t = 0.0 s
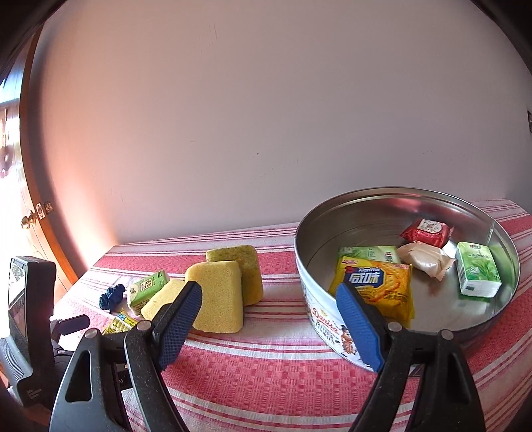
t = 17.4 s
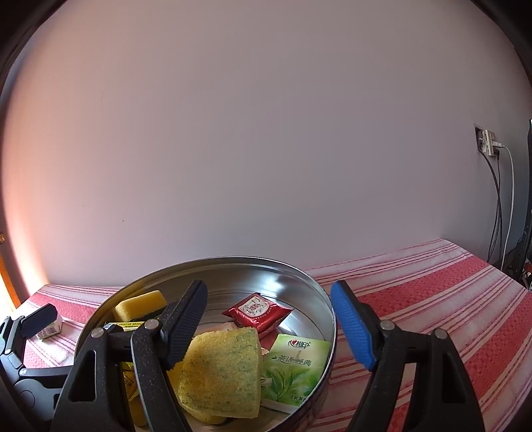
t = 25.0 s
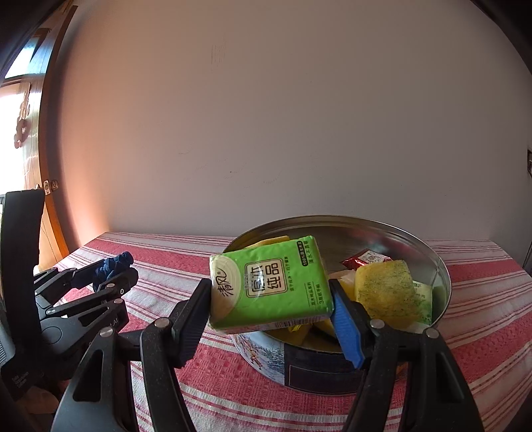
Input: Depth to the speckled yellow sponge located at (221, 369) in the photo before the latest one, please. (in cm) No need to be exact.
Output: 11 cm.
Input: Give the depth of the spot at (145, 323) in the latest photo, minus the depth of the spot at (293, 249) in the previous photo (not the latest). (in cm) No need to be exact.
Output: -14 cm.
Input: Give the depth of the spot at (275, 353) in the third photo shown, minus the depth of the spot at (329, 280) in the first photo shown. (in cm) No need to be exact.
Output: -11 cm.
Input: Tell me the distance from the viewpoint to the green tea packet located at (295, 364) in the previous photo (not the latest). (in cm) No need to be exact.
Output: 13 cm.
